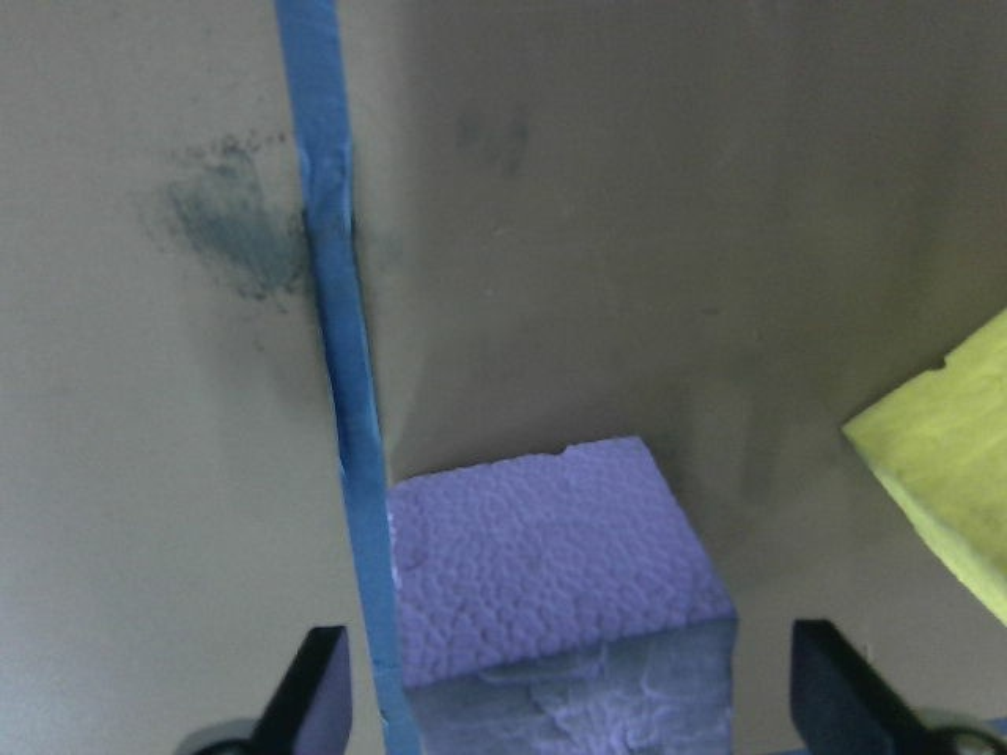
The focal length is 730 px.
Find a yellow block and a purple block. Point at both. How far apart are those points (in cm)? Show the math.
Yellow block: pixel (932, 439), depth ≈ 15.9 cm
Purple block: pixel (532, 557), depth ≈ 13.9 cm
Difference in the image plane ≈ 9.0 cm
Depth difference = 15.9 − 13.9 = 2.0 cm
Straight-line distance = √(difference in the image plane² + depth difference²) = √(9.0² + 2.0²) = 9.2 cm
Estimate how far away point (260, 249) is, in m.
0.14
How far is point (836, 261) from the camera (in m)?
0.16
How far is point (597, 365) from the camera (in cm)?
16.1
